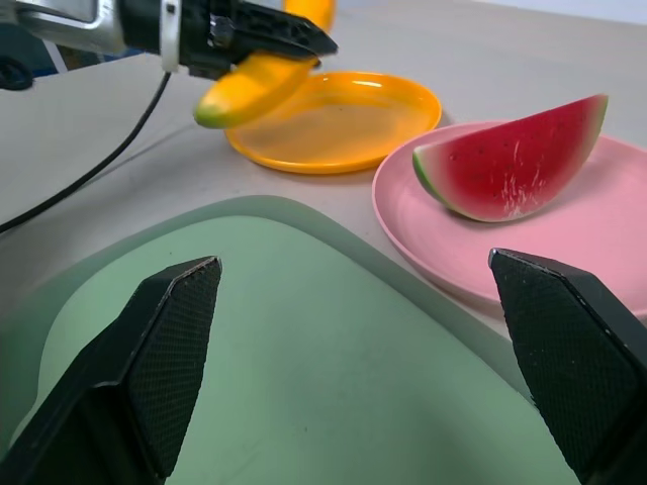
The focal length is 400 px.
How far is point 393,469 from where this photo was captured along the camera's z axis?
149 mm

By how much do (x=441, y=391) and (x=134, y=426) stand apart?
0.141 metres

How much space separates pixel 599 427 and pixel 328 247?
188 millimetres

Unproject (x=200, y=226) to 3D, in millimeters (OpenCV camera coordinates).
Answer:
(-80, -11, 272)

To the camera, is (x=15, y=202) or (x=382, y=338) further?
(x=15, y=202)

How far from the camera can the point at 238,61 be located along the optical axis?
0.883 feet

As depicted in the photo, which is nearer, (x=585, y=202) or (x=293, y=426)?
(x=293, y=426)

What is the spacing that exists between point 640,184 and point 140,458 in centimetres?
31.7

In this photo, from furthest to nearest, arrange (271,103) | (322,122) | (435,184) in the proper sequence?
1. (322,122)
2. (271,103)
3. (435,184)

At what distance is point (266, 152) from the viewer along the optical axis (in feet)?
1.154

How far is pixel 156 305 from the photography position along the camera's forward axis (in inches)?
2.75

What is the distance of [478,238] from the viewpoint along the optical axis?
0.791 feet

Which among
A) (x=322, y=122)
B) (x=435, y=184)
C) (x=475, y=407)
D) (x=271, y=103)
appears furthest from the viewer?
(x=322, y=122)

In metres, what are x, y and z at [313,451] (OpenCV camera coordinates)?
(-0.002, 0.083, 0.157)

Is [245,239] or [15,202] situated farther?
[15,202]

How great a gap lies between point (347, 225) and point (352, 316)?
74mm

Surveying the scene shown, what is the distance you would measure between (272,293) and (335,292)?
0.035 metres

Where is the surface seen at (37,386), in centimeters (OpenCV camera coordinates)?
(-13.7, 7.0, 19.2)

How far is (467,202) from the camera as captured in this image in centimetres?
23.6

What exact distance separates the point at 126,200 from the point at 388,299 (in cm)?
22.6

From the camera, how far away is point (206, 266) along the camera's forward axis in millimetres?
95

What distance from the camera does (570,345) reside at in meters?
0.071

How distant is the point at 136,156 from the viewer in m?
0.371
